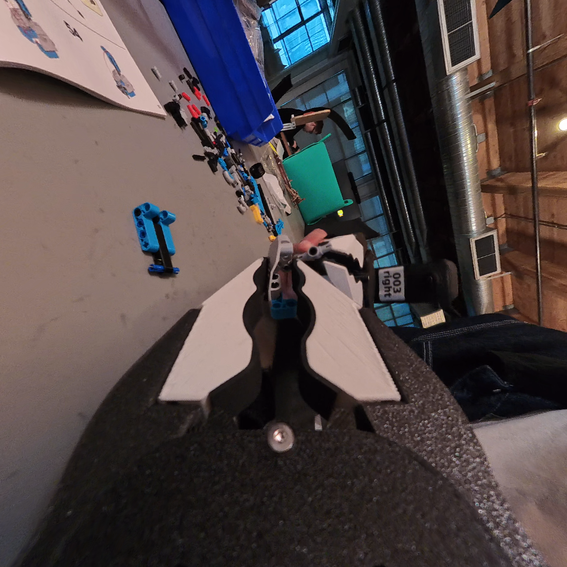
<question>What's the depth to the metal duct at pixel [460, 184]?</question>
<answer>320.3 cm.</answer>
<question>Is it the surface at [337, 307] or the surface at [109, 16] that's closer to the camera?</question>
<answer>The surface at [337, 307].</answer>
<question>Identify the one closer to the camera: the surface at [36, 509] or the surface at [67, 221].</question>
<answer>The surface at [36, 509].</answer>
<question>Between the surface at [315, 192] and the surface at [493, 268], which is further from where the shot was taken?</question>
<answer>The surface at [493, 268].</answer>
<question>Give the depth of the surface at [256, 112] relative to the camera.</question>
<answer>42.2 cm.</answer>
